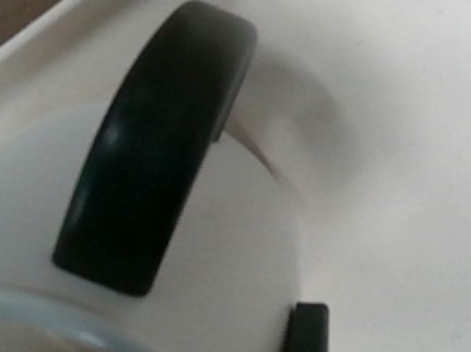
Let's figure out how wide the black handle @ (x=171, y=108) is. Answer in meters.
0.015 meters
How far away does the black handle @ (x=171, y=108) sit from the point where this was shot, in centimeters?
10.4 centimeters
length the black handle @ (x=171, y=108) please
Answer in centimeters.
4.7 centimeters
